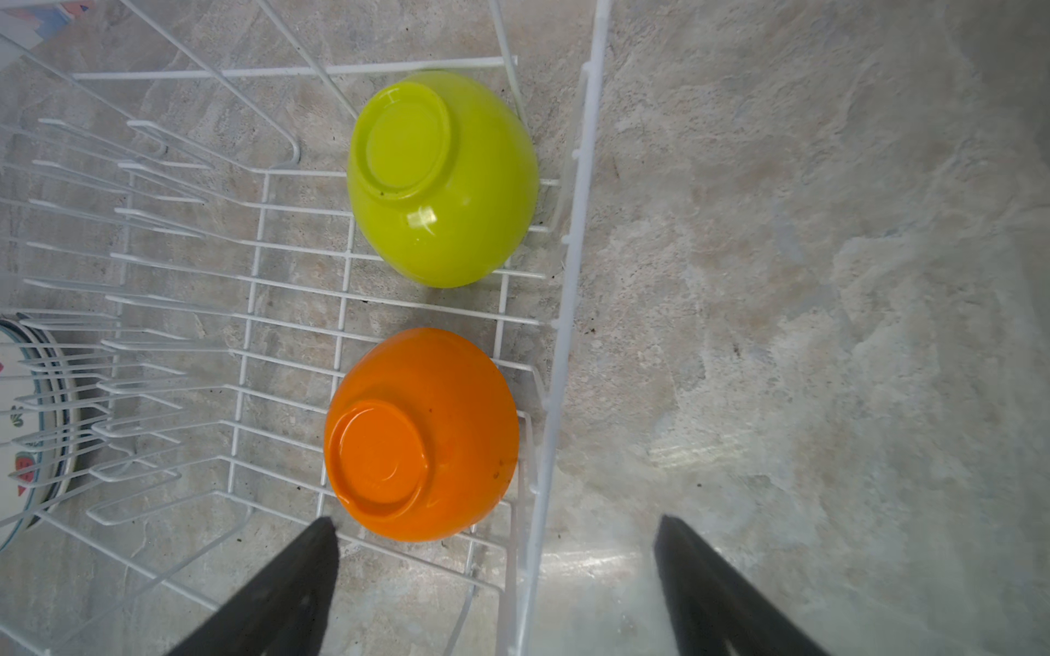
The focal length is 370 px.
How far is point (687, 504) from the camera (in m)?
0.21
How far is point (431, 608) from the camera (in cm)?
25.6
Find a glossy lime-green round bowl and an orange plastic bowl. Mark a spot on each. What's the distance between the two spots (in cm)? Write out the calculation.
Glossy lime-green round bowl: pixel (443, 171), depth ≈ 16.6 cm
Orange plastic bowl: pixel (421, 427), depth ≈ 17.4 cm
Gap across the image ≈ 11.0 cm
Depth gap = 17.4 − 16.6 = 0.8 cm
Straight-line distance = √(gap across the image² + depth gap²) = √(11.0² + 0.8²) = 11.0 cm
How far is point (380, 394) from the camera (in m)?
0.18
